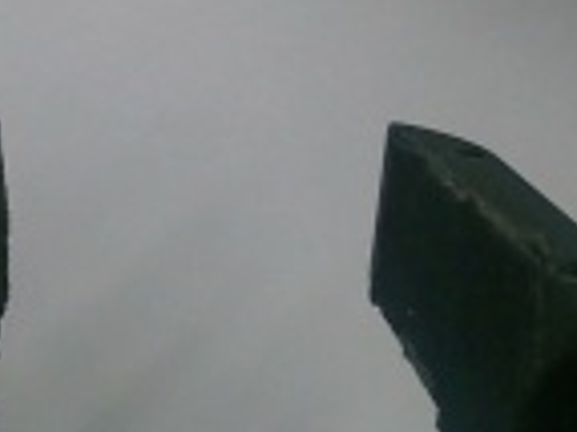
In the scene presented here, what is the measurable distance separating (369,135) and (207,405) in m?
0.093

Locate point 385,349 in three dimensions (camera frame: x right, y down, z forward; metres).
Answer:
(0.021, 0.030, 0.215)

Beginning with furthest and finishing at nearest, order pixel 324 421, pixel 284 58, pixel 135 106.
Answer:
pixel 284 58, pixel 135 106, pixel 324 421

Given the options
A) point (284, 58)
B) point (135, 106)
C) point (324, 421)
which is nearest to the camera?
point (324, 421)

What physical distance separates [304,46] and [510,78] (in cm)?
6.3

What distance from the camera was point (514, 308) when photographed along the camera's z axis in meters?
0.082

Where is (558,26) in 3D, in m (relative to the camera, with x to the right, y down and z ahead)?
(0.085, -0.061, 0.298)

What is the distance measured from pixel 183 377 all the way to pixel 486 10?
0.539ft

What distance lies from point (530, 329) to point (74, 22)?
194mm

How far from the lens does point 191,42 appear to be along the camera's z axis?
252 millimetres

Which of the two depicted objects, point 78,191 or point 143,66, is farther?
point 143,66

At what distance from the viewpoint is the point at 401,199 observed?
10.0 cm

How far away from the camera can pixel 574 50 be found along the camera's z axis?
0.293 meters

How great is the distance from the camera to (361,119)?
0.829 feet

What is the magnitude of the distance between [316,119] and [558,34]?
0.095 meters

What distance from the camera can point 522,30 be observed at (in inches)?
11.50

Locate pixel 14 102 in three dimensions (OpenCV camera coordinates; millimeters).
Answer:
(-72, -30, 223)

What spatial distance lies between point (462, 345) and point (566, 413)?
0.012 metres

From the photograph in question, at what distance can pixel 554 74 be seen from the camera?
0.284 metres

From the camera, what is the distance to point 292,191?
0.761 feet

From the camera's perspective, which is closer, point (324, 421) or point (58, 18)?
point (324, 421)

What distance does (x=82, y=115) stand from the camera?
227 millimetres

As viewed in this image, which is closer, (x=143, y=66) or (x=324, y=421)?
(x=324, y=421)
